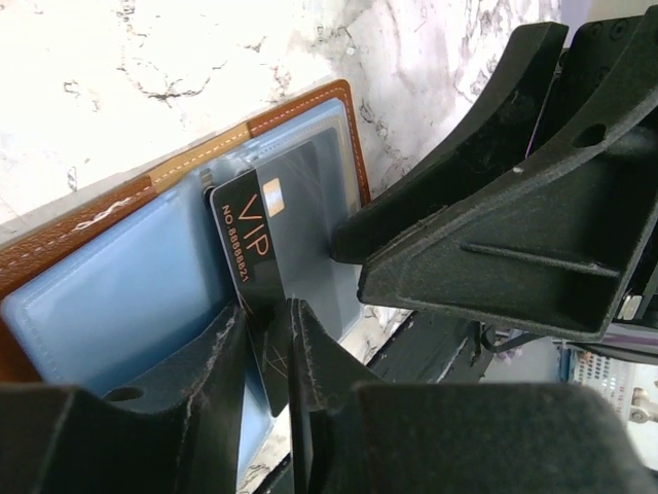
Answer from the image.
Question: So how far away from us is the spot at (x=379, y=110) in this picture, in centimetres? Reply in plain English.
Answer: The spot at (x=379, y=110) has a depth from the camera of 22.1 centimetres.

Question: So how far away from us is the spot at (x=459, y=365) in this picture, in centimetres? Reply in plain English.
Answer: The spot at (x=459, y=365) has a depth from the camera of 35.0 centimetres.

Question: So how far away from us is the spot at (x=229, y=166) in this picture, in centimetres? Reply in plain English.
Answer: The spot at (x=229, y=166) has a depth from the camera of 13.3 centimetres.

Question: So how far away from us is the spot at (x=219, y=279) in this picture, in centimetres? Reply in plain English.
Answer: The spot at (x=219, y=279) has a depth from the camera of 13.3 centimetres.

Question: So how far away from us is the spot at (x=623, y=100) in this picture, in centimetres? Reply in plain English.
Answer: The spot at (x=623, y=100) has a depth from the camera of 13.3 centimetres.

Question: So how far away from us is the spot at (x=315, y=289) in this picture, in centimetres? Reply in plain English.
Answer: The spot at (x=315, y=289) has a depth from the camera of 17.2 centimetres.

